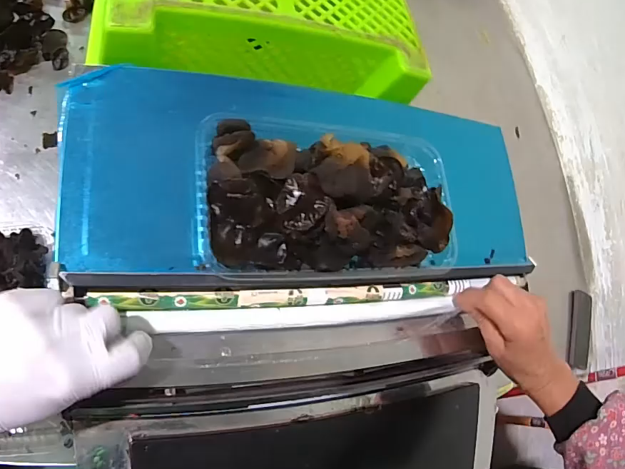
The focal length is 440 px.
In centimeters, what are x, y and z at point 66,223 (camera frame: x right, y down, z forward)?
(-17.4, -0.8, 27.8)

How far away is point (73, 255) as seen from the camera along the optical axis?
27.5cm

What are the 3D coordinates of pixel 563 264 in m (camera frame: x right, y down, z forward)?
(0.554, 0.064, 0.845)

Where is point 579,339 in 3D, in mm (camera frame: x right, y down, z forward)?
(579, 216, 792)

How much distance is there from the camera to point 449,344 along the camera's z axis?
17.54 inches

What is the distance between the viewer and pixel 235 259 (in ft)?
1.034

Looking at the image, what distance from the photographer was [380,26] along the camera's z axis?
0.478 metres

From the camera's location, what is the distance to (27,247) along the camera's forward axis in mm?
365

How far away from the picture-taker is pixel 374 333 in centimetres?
39.2

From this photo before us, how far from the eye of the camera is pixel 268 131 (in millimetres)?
344

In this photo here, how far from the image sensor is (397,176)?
36.2cm

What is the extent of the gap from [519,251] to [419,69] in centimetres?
24.2

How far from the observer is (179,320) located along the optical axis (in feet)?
0.982

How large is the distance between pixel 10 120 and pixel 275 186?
0.358m
